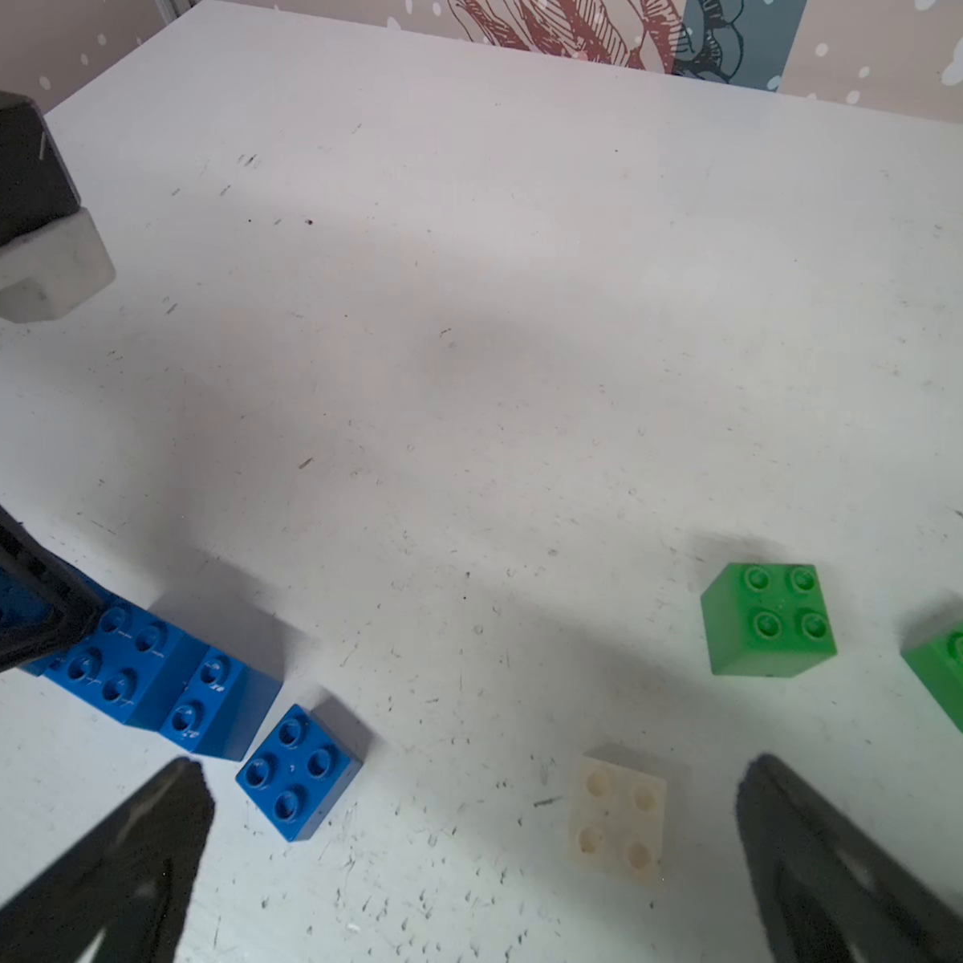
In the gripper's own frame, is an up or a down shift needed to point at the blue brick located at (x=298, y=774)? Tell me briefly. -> You'd move down.
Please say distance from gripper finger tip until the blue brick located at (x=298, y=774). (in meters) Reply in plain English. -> Straight-line range from the fingertips to the blue brick located at (x=298, y=774): 0.13 meters.
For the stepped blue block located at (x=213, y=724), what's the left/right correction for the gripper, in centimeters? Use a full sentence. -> To line the gripper up with the stepped blue block located at (x=213, y=724), it needs to move 9 centimeters left.
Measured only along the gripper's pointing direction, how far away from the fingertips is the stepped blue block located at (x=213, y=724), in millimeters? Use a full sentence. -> Counting only the direction the gripper points, the stepped blue block located at (x=213, y=724) is ahead of the jaw tips by 72 millimeters.
